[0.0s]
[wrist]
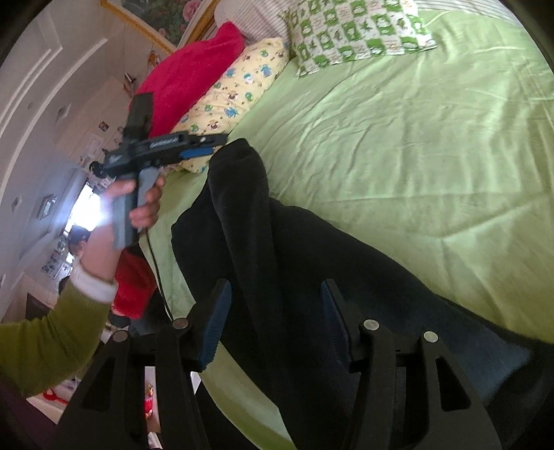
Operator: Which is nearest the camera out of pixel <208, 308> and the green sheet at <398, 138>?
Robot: pixel <208, 308>
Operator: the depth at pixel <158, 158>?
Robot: 9.8 in
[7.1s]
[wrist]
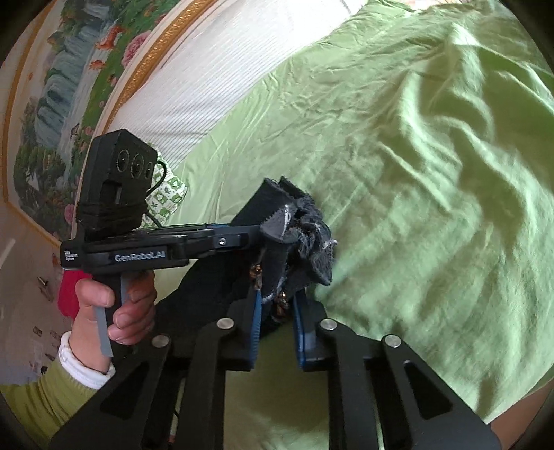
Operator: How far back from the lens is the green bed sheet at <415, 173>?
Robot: 3.7 in
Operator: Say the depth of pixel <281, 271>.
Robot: 3.9 in
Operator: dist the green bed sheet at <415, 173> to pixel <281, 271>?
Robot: 3.5 in
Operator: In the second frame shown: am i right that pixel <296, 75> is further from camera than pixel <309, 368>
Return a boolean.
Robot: true
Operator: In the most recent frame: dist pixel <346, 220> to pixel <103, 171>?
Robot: 6.5 in
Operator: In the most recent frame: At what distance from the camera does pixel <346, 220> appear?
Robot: 4.8 in
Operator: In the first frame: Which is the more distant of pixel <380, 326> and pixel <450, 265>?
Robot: pixel <450, 265>
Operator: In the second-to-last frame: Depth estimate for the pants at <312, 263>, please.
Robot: 6.1 in
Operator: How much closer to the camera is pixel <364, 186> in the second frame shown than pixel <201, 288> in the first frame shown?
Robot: 4.6 in
